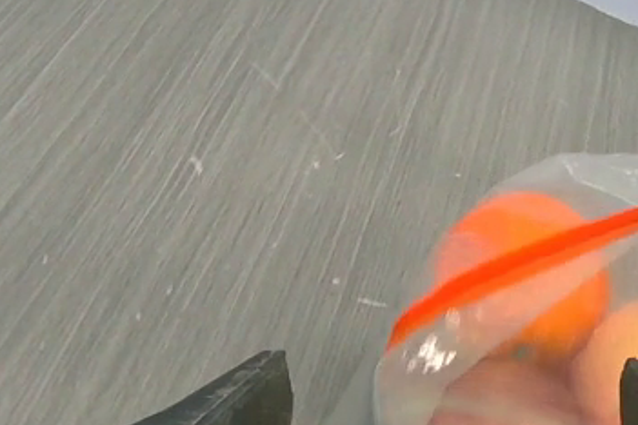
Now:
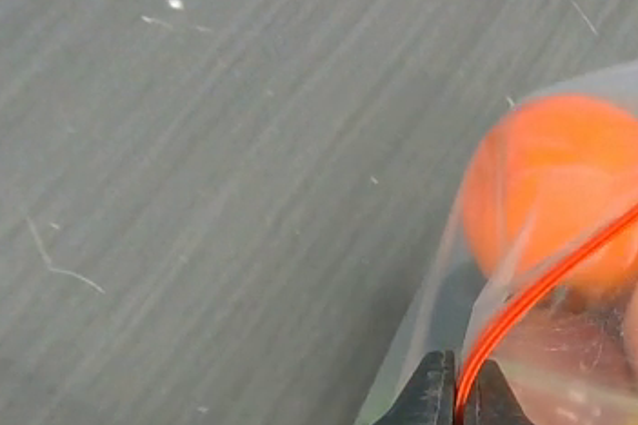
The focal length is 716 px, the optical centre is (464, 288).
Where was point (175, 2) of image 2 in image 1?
out of view
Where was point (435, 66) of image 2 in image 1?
[106, 137]
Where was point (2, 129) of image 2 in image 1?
out of view
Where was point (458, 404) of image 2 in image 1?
on the gripper
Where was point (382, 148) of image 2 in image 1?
[51, 225]
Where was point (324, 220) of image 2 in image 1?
out of view
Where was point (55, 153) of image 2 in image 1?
out of view
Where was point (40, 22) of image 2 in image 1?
out of view
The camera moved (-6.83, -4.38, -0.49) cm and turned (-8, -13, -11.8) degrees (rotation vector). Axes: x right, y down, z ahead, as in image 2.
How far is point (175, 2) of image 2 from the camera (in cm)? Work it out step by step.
Same point in image 1: out of view, so can't triangulate
Depth ~ 42.1 cm
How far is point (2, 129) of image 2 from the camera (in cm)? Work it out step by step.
Same point in image 1: out of view, so can't triangulate
Depth ~ 37.5 cm
